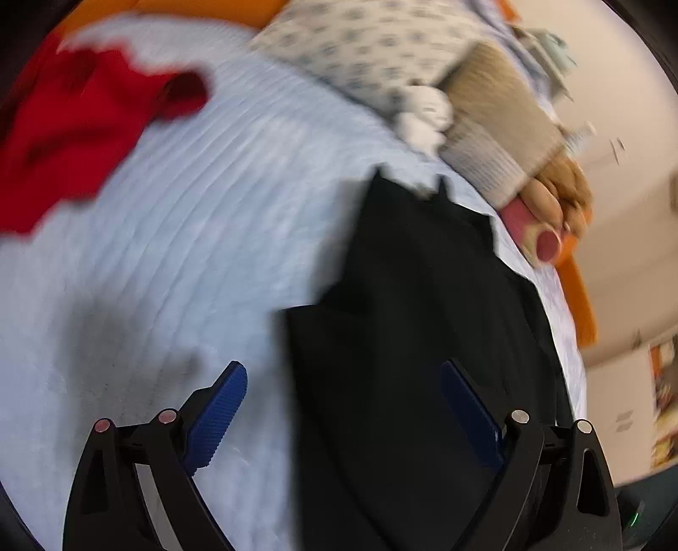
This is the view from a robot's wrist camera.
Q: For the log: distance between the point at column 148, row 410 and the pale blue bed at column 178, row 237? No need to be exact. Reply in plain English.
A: The estimated distance from the pale blue bed at column 178, row 237 to the point at column 148, row 410 is 5 in.
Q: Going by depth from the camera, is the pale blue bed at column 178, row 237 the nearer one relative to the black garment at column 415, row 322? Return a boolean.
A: True
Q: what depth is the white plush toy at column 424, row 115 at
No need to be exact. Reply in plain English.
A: Relative to the camera, the white plush toy at column 424, row 115 sits at a depth of 18 in.
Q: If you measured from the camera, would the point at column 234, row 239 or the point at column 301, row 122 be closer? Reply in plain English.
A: The nearer to the camera, of the point at column 234, row 239 and the point at column 301, row 122, is the point at column 234, row 239.
